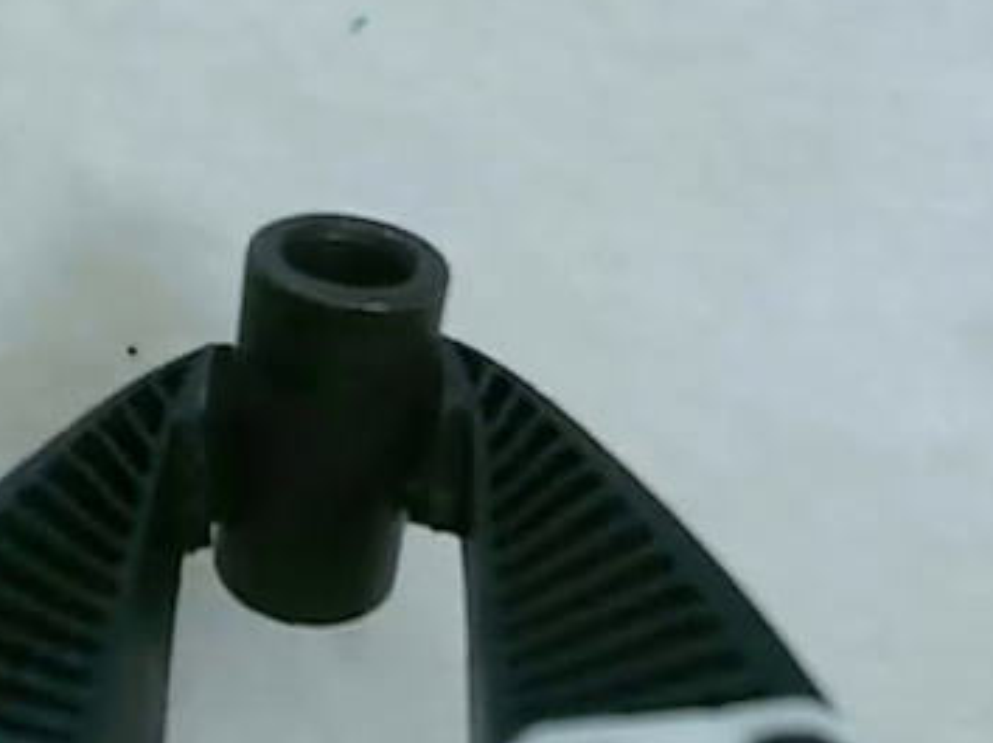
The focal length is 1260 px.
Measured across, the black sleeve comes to 2.4 centimetres.
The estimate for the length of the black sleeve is 4.1 centimetres.
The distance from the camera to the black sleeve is 11.2 centimetres.
